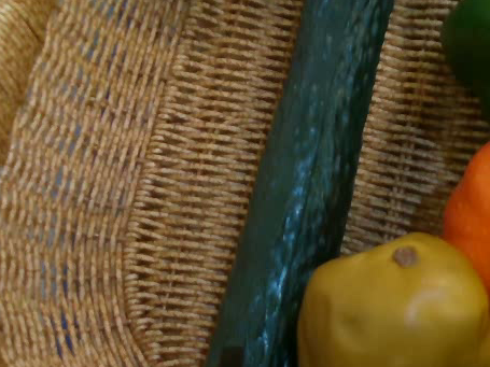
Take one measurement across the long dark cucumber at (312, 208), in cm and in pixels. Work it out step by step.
Physical size ~ 3.6 cm
Edges: (253, 193), (346, 217)
Size in pixels = sqrt((346 - 253)**2 + (217 - 193)**2) = 96 px
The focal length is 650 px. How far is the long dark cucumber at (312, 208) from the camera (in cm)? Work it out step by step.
Depth = focal length * physical size / size in pixels = 650 * 3.6 / 96 = 24.4 cm
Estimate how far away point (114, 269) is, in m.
0.280
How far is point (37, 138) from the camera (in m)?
0.260
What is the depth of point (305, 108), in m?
0.240
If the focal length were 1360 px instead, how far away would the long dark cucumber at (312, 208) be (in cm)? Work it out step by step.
Depth = focal length * physical size / size in pixels = 1360 * 3.6 / 96 = 51.0 cm
